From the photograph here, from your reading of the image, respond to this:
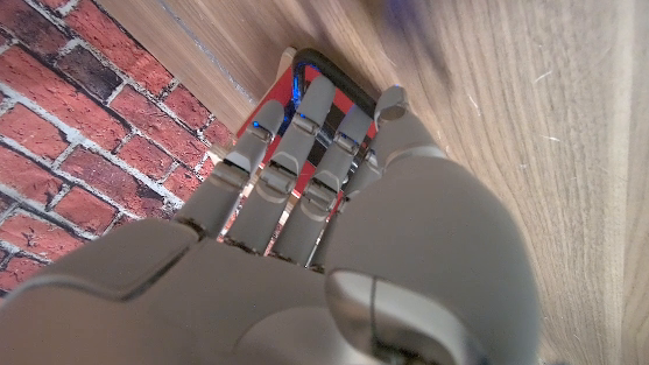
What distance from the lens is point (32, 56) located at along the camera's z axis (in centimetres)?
42.6

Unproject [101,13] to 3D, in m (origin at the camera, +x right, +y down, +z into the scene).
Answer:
(-0.405, -0.283, 0.469)

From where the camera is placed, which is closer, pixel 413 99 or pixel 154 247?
pixel 154 247

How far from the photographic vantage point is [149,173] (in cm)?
54.5

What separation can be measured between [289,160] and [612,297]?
0.989 ft

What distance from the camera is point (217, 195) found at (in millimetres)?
107

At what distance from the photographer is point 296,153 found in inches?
5.20

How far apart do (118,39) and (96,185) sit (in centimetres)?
26.4

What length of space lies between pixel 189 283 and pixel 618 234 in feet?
0.823

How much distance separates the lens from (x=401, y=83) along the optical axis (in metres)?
0.183

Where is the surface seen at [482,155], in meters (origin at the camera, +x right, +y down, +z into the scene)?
(0.114, -0.017, 0.190)

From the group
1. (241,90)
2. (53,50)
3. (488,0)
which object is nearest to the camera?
(488,0)

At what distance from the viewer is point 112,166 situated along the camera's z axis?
0.509 meters

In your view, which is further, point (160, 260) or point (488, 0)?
point (488, 0)

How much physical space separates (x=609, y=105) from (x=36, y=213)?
2.421 feet

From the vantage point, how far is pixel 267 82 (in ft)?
0.999

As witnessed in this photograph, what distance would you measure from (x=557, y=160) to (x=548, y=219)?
66mm

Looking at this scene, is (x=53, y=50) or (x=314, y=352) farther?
(x=53, y=50)

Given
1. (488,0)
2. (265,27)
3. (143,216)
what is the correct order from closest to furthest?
1. (488,0)
2. (265,27)
3. (143,216)

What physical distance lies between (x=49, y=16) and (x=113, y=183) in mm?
275

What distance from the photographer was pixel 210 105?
54.0 centimetres

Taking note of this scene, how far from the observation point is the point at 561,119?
13.9cm

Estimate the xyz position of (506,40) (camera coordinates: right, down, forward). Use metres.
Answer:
(0.084, -0.061, 0.126)
